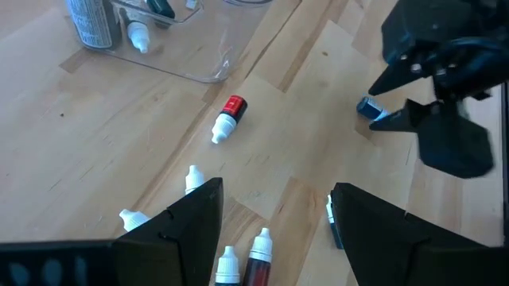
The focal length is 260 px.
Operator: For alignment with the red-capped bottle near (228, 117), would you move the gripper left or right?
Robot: left
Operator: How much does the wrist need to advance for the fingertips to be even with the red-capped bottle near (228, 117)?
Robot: around 12.5 centimetres
